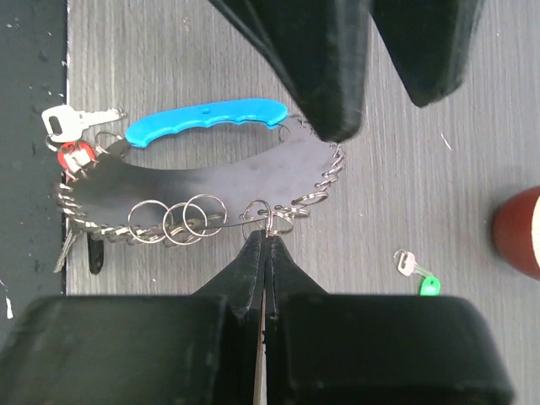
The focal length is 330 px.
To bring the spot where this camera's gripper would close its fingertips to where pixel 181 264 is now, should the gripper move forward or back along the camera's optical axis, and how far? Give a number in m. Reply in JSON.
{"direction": "forward", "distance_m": 0.106}

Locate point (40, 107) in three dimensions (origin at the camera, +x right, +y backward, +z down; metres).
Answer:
(-0.157, -0.221, -0.064)

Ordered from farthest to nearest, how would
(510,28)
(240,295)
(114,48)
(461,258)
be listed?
(510,28)
(461,258)
(114,48)
(240,295)

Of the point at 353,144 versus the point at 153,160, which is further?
the point at 353,144

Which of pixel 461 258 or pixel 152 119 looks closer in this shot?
pixel 152 119

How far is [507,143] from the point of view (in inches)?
16.50

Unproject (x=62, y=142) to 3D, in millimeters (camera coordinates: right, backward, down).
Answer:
(-144, -226, -41)

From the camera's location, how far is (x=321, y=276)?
305 mm

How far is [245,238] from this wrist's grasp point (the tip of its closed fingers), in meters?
0.129

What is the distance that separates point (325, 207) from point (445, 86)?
0.718 feet

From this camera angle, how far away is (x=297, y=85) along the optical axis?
84mm

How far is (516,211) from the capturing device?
357 millimetres

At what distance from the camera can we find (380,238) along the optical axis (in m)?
0.333

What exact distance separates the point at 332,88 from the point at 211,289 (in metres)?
0.057

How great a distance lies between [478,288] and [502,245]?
5.8cm

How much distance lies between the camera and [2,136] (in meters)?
0.213

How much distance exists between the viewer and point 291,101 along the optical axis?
0.298 metres

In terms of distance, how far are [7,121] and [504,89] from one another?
52.2 cm

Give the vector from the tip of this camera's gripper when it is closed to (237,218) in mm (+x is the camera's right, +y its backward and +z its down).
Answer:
(-14, -19, -9)

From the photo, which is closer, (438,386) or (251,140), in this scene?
(438,386)

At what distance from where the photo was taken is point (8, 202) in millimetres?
213

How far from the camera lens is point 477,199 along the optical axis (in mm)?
392

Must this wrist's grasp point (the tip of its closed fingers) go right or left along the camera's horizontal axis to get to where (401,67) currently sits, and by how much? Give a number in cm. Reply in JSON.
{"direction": "right", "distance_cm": 4.3}

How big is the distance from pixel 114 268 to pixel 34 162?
0.089m

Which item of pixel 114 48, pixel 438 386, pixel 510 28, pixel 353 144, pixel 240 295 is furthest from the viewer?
pixel 510 28

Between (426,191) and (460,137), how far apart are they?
0.085m

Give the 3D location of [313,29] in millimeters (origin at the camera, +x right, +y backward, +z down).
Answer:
(9, -70, -37)
